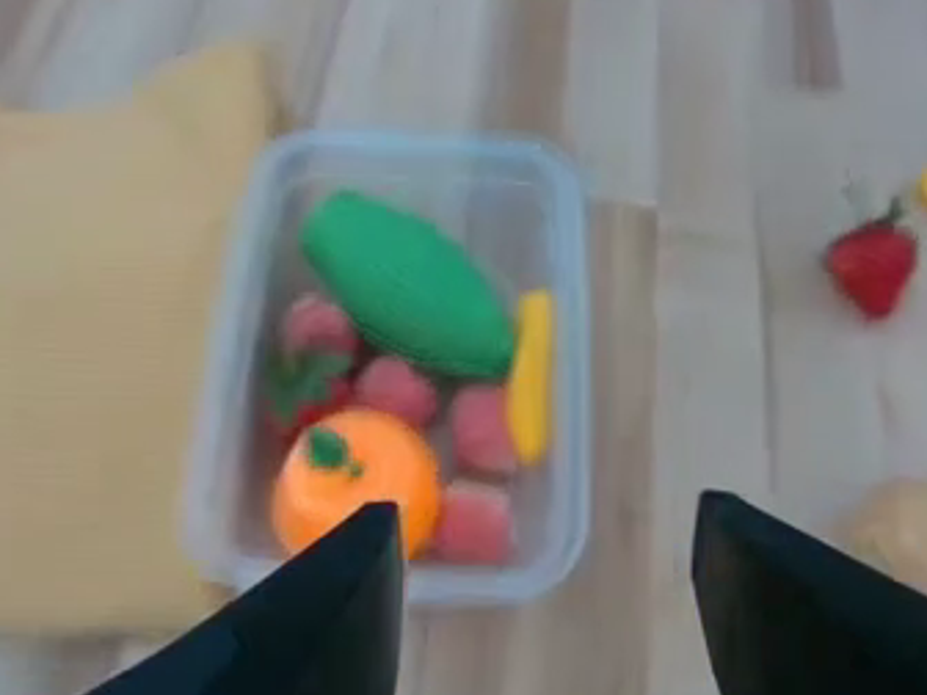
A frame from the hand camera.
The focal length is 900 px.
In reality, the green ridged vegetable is 2in wide.
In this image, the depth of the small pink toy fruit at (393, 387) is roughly 13in.
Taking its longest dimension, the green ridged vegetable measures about 4in.
